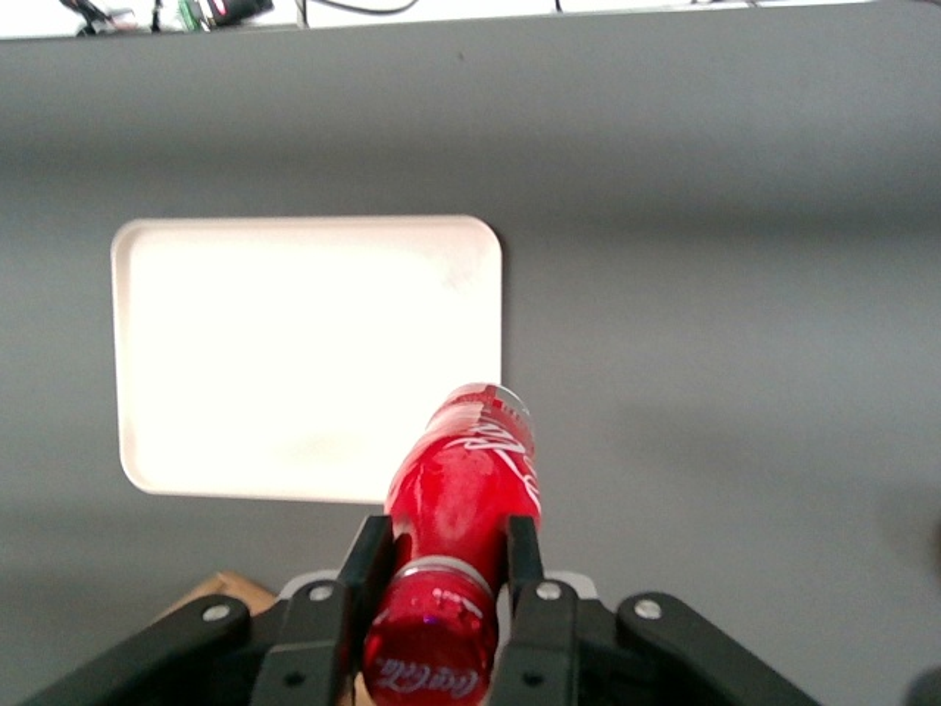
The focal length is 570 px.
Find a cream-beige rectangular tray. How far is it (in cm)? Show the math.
Position in the image: (291, 349)
Edges: (117, 364), (500, 357)
Span in pixels = sqrt((500 - 117)^2 + (364 - 357)^2) = 383 px
Actual span: about 37.8 cm
Depth = focal length * actual span / span in pixels = 570 * 37.8 / 383 = 56.3 cm
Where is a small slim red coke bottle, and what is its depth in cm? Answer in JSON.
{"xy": [465, 477], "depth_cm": 16.9}
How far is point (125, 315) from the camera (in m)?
0.550
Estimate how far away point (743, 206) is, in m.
0.501
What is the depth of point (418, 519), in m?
0.152
